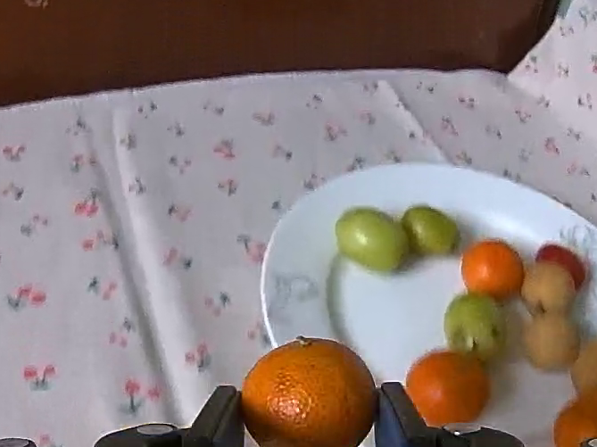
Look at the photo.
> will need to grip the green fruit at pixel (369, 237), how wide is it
3.6 cm
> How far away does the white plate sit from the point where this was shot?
29.4 cm
